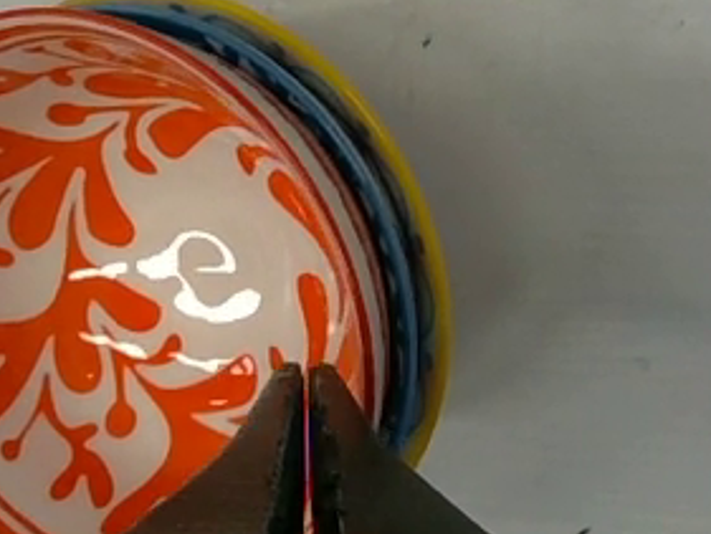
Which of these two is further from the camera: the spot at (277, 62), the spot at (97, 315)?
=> The spot at (97, 315).
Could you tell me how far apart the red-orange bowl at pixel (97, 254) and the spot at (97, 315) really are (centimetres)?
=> 1.4 cm.
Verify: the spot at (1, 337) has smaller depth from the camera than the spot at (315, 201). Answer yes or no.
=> No.
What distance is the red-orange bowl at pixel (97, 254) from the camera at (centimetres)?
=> 21.4 cm.
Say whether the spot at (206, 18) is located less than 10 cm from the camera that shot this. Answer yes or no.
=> No.
